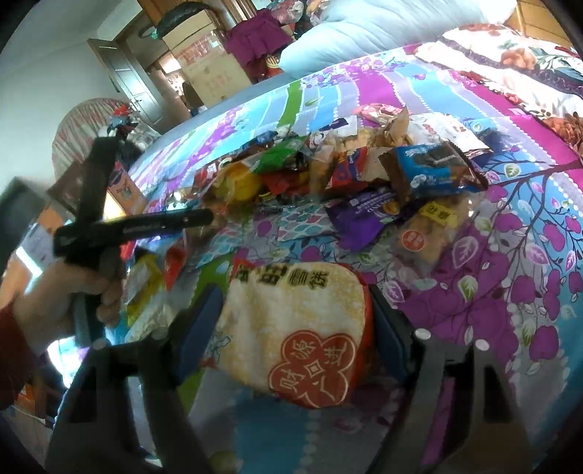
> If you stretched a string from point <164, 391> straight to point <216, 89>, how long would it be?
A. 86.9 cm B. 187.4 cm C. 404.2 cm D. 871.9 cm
B. 187.4 cm
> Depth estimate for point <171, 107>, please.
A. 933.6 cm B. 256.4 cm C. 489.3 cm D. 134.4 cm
B. 256.4 cm
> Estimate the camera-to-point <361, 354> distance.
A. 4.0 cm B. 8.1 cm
B. 8.1 cm
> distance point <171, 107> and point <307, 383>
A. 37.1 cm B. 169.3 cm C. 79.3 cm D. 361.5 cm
D. 361.5 cm
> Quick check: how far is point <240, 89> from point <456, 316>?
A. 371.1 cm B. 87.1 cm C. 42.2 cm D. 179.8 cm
D. 179.8 cm
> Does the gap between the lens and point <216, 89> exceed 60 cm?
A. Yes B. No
A. Yes
